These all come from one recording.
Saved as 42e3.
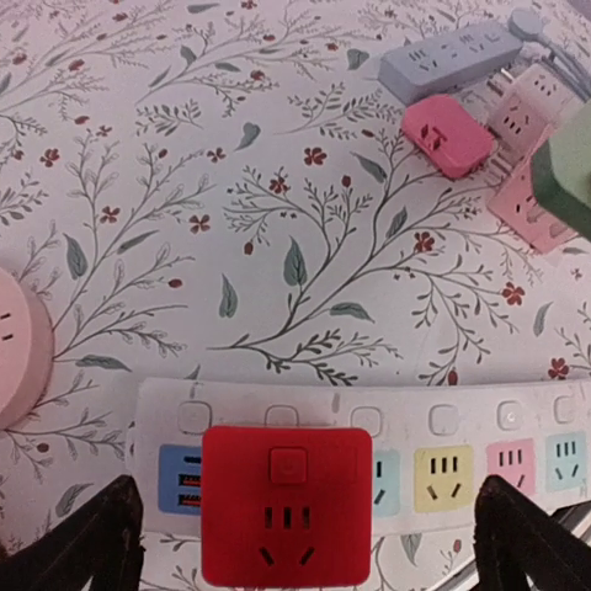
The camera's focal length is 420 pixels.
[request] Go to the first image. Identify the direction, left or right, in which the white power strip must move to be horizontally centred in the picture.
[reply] left
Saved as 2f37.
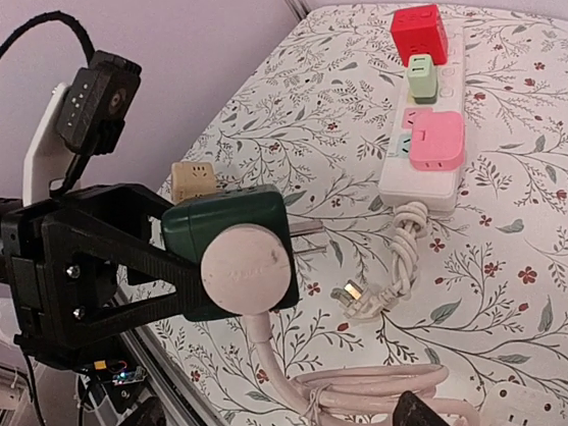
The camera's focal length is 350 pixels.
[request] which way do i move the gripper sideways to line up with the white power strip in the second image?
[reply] right
